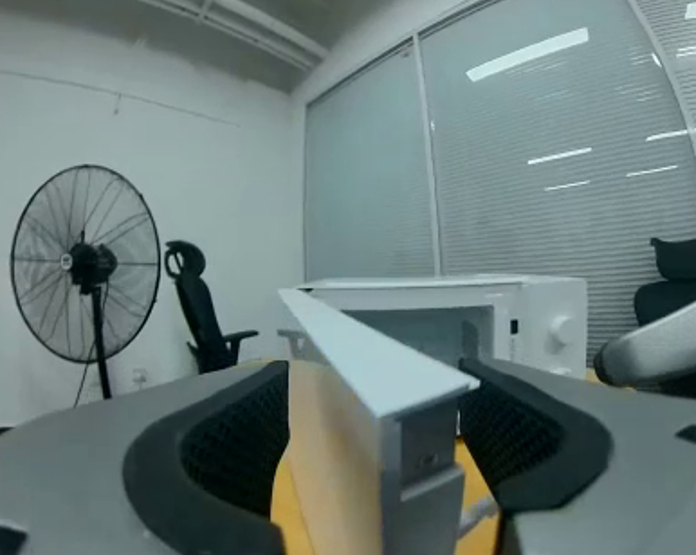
Operator: Give me the range from the camera to point 449,168. Roughly is fine.
Robot: About 1.1 m from the camera.
Operator: How far off is point 372,155 from whoever took this picture? Roughly is fine.
Robot: I'd say 1.5 m.
Operator: Of point 242,235 and point 170,357, which sits deeper in the scene?
Robot: Point 242,235.
Operator: Quick one: depth of point 449,188? Roughly is fine.
Robot: Approximately 1.1 m.
Operator: Along the viewing direction, how far away is point 478,105? Roughly is fine.
Robot: Maybe 1.0 m.
Operator: For this image, determine the depth of point 327,36. Roughly is fine.
Robot: Roughly 1.7 m.
Operator: How far is point 170,357 to point 372,155? Roughly is fine.
Robot: Around 1.7 m, point to point.
